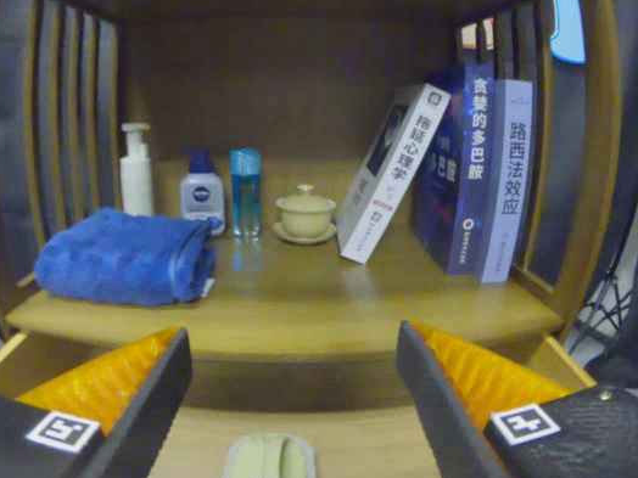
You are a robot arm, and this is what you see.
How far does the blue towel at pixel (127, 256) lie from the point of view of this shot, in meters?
~0.337 m
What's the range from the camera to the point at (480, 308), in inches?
~14.5 in
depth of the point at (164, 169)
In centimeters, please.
~57.2 cm
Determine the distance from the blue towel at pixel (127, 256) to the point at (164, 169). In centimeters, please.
~28.0 cm
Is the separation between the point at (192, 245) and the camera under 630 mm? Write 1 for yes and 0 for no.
1
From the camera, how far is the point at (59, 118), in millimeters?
~352 mm
